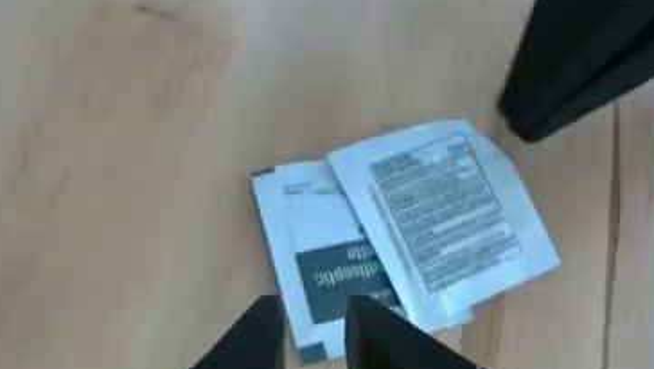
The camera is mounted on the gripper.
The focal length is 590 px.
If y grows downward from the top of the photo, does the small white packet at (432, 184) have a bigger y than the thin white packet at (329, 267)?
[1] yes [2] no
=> 2
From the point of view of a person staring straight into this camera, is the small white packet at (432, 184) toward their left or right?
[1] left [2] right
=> 1
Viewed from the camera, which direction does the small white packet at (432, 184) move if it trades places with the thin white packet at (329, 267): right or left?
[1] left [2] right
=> 1
